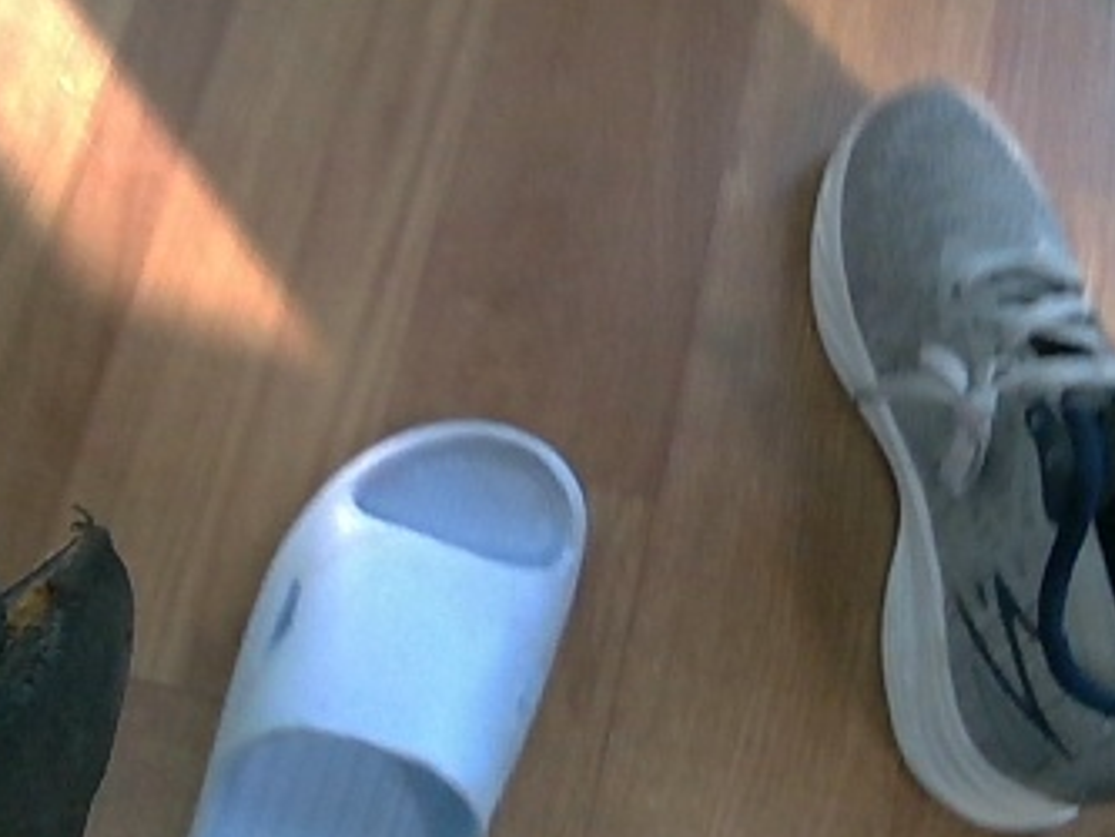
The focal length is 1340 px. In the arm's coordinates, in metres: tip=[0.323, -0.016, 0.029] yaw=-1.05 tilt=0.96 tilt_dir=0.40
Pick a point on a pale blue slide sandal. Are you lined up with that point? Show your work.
Pale blue slide sandal: pixel (349, 748)
Going straight down, the gripper lands at: (342, 825)
Offset right in the image ≈ 0.000 m
Offset up in the image ≈ 0.024 m
Image right, in the arm's axes = (cos(yaw), sin(yaw)) = (cos(-1.05), sin(-1.05)) = (0.498, -0.867)
Image up, in the arm's axes = (-sin(yaw), cos(yaw)) = (0.867, 0.498)
Move = offset right · image right + offset up · image up = 0.000 · (0.498, -0.867) + 0.024 · (0.867, 0.498) = (0.021, 0.012) m
New position = tip + move = (0.323, -0.016) + (0.021, 0.012) = (0.344, -0.004) m
Distance to move = √(0.021² + 0.012²) = 0.024 m
Lined up (within 0.02 m)? 0.024 ≥ 0.02, so no
